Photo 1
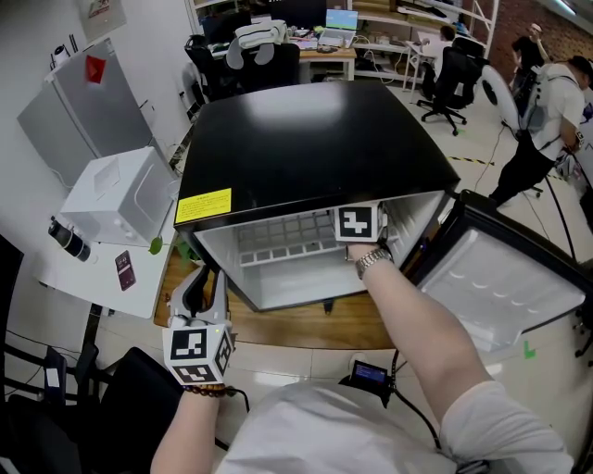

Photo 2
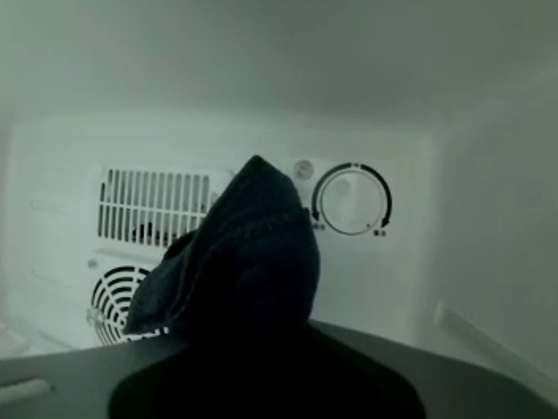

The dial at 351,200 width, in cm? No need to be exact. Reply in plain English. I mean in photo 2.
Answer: It measures about 4 cm.
